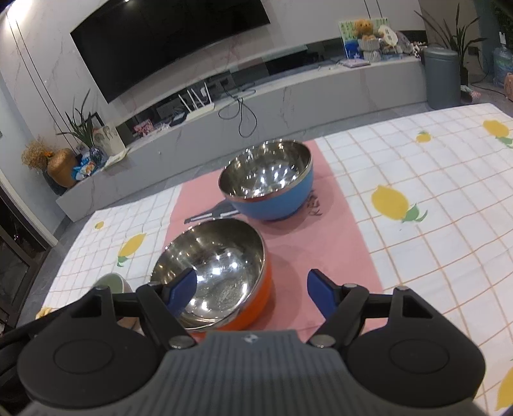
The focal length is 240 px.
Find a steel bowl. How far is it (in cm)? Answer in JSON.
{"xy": [268, 181], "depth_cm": 33.1}
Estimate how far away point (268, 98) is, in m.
1.234
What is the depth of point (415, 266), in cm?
19.9
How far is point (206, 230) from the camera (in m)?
0.253
